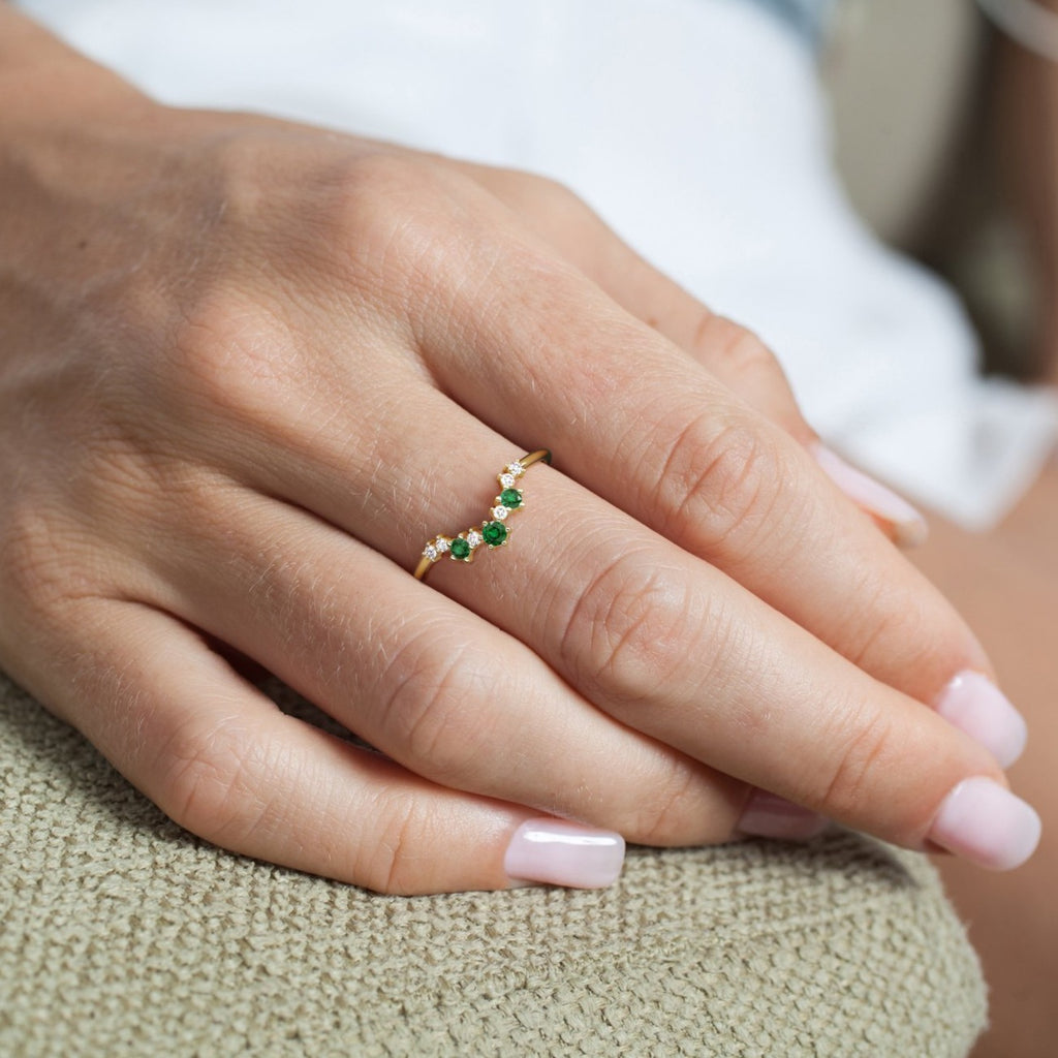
Q1. What distance separates the spot at column 429, row 557 from the camera?
A1. 169 mm

Q2. Check whether the distance from the camera to the gold ring at column 489, row 527 exceeds 100 mm. (Y/N)
A2. Y

Q3. Is the spot at column 604, row 691 out past 70 mm from the camera? (Y/N)
A3. Y

Q4. Estimate the distance between the camera and the spot at column 109, row 214.
A4. 190 mm

